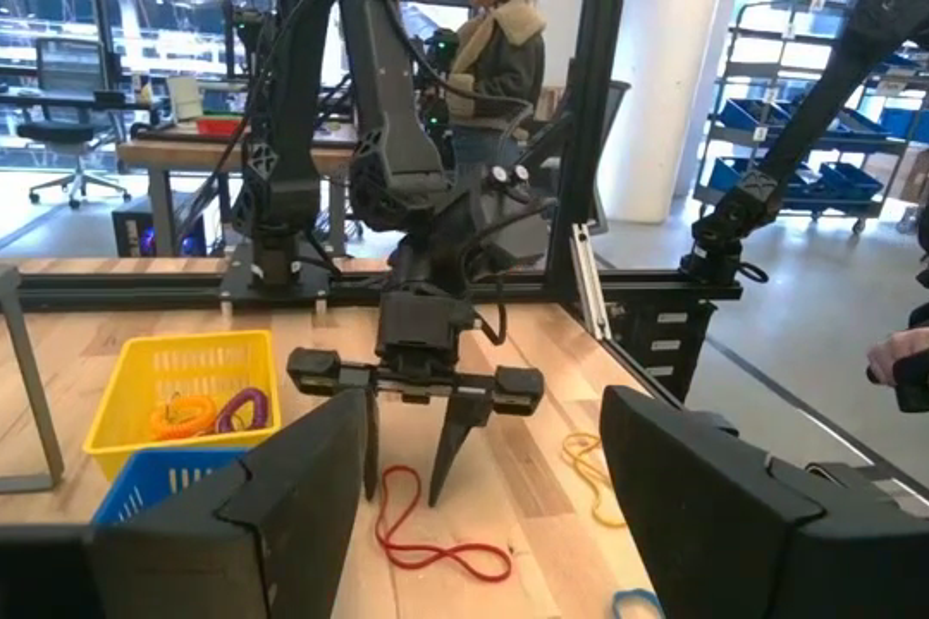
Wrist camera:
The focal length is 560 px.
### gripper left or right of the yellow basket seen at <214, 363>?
right

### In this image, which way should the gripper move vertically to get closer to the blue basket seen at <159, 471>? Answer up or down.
down

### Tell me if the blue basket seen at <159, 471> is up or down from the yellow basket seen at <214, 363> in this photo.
down

